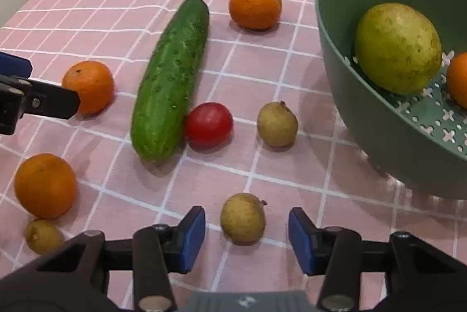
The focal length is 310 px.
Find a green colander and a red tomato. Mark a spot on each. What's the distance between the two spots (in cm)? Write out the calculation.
Green colander: pixel (442, 150), depth ≈ 11.0 cm
Red tomato: pixel (209, 123), depth ≈ 19.3 cm
Gap in the image plane ≈ 10.4 cm
Depth gap = 19.3 - 11.0 = 8.3 cm
Distance = √(gap in the image plane² + depth gap²) = √(10.4² + 8.3²) = 13.3 cm
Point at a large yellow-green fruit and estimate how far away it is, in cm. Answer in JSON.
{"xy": [396, 44], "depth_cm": 18.1}
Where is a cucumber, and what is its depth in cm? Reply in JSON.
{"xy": [167, 84], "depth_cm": 19.4}
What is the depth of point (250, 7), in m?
0.247
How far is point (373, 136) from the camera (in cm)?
14.6
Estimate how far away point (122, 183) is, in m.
0.197
